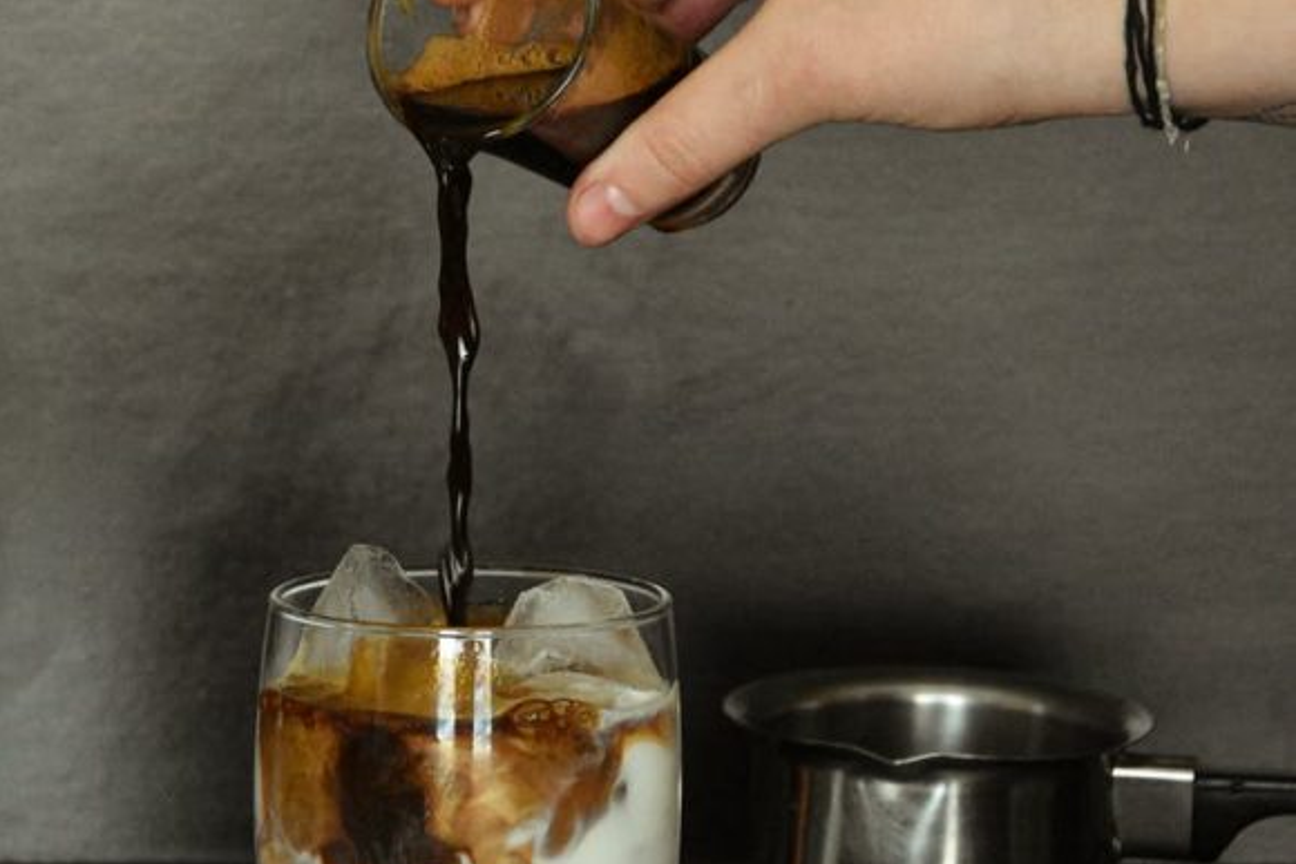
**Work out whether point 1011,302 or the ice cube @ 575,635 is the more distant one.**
point 1011,302

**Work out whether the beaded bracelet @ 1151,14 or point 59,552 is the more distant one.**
point 59,552

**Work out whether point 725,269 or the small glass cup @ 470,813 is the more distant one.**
point 725,269

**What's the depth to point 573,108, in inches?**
36.8 in

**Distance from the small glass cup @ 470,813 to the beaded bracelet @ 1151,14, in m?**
0.237 m

